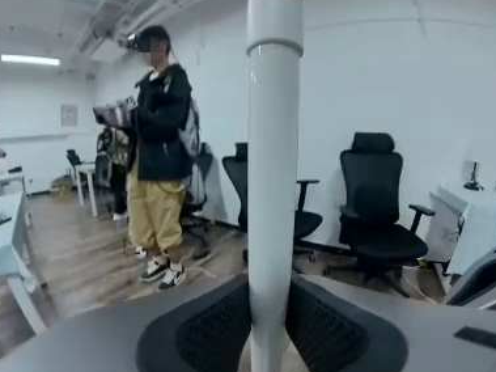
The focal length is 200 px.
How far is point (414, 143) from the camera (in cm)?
136.0
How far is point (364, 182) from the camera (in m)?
1.432
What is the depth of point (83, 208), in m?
2.720
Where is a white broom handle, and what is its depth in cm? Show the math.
Position in the image: (272, 174)
Edge pixels: (249, 165), (296, 165)
Span in pixels = 296 - 249 = 47 px
Actual span ≈ 1.8 cm
Distance from the camera = focal length * actual span / span in pixels = 200 * 1.8 / 47 = 7.7 cm
